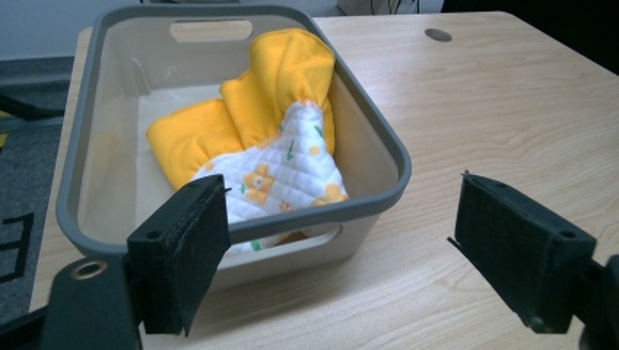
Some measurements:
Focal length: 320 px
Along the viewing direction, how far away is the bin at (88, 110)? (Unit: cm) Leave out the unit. 20.1
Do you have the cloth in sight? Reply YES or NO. YES.
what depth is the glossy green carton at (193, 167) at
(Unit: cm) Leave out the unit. Glossy green carton not visible.
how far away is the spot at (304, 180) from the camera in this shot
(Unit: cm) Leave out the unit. 19.8
